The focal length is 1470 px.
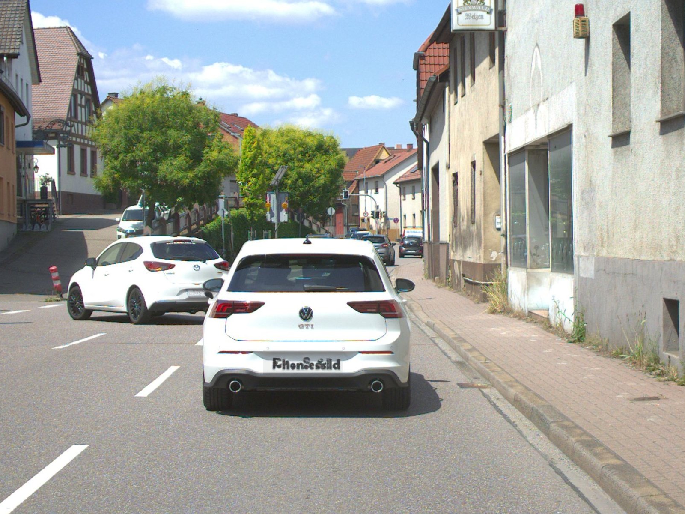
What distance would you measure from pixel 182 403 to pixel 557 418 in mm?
3515

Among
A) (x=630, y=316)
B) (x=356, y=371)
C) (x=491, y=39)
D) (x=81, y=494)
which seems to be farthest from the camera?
(x=491, y=39)

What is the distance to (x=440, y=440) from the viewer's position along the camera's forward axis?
10.6 m

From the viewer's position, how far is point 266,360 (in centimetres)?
1141

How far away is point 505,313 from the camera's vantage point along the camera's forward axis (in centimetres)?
2377

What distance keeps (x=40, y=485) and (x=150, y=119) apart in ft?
157

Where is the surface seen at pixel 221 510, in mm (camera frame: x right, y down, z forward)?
(-658, 1377, 8025)

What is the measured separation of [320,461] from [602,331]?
7624 mm

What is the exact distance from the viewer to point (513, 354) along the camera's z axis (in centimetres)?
1653

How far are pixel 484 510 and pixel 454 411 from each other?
4.38m

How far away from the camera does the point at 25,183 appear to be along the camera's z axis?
195ft

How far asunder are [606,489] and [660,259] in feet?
18.6

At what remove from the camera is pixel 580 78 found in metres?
18.2

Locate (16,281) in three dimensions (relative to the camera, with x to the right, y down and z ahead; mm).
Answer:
(-9598, 704, 43211)

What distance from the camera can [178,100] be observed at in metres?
55.8

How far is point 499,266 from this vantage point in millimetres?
27764

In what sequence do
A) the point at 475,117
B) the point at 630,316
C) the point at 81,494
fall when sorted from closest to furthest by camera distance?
the point at 81,494 < the point at 630,316 < the point at 475,117

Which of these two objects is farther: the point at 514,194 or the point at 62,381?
the point at 514,194

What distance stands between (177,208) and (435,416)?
1849 inches

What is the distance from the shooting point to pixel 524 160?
23532 mm

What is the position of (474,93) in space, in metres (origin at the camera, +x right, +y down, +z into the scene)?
(2.87, -3.54, 31.89)

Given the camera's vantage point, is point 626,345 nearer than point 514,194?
Yes

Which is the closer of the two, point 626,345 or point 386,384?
point 386,384
